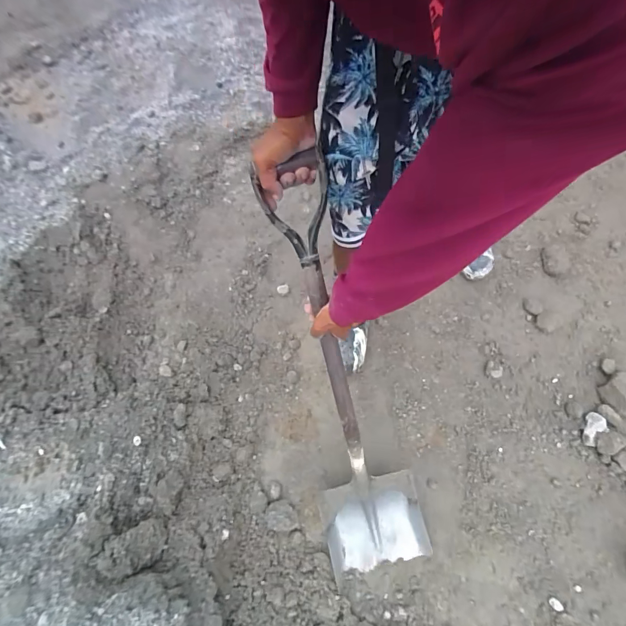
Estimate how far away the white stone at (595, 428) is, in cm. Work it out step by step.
Opposite edges: (593, 411), (593, 447)
Real size ≈ 9.2 cm
Apparent size = 447 - 411 = 36 px
Focal length ≈ 360 px
Depth = focal length · real size / apparent size = 360 · 9.2 / 36 = 92.0 cm
